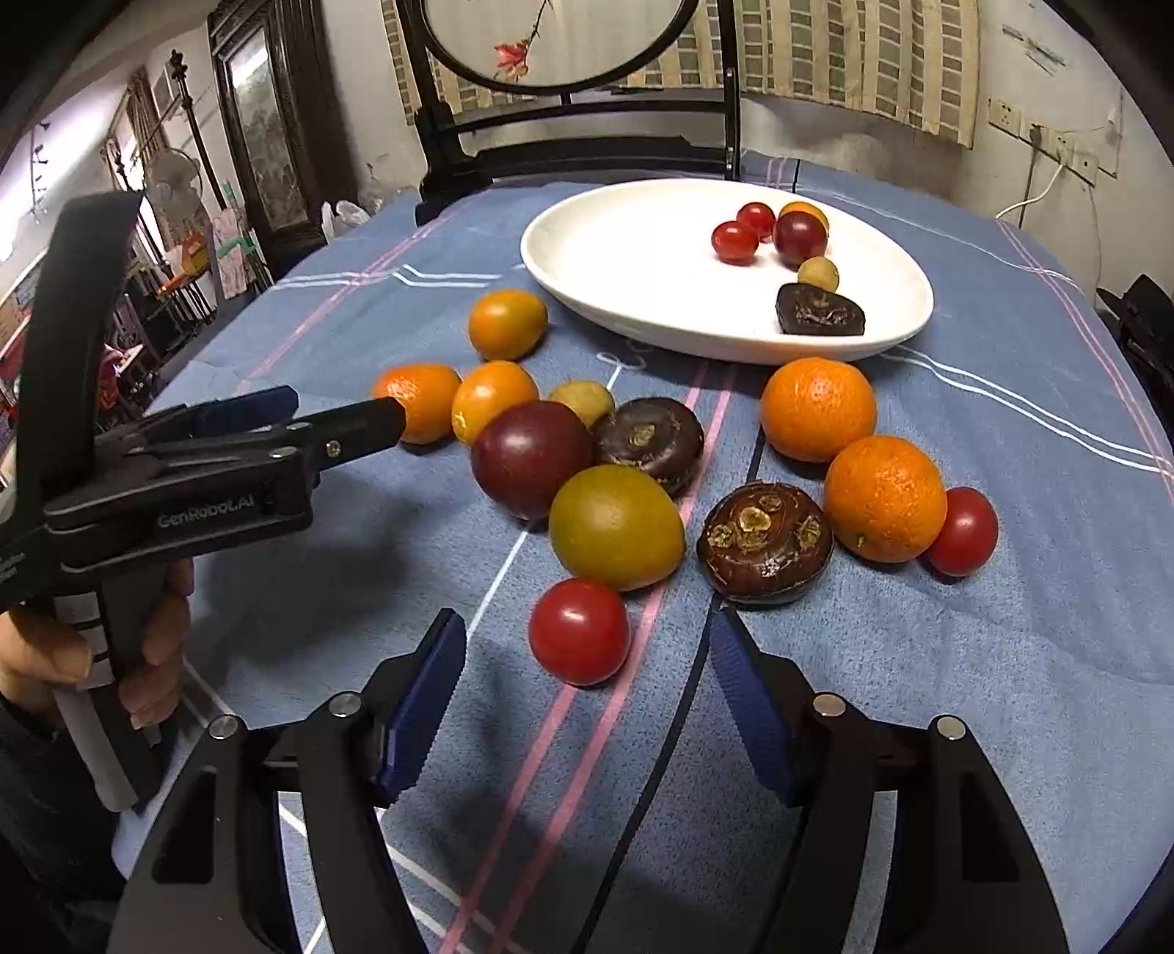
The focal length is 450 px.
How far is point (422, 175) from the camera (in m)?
1.130
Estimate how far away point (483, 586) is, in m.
0.149
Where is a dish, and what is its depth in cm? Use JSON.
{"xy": [588, 243], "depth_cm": 27.9}
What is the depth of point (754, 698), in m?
0.083
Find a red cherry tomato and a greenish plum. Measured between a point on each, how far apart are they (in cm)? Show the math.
Red cherry tomato: pixel (580, 632), depth: about 11.1 cm
Greenish plum: pixel (617, 528), depth: about 12.3 cm
Gap across the image: about 2.8 cm
Depth gap = 12.3 - 11.1 = 1.2 cm
Distance = sqrt(gap across the image^2 + depth gap^2) = sqrt(2.8^2 + 1.2^2) = 3.0 cm
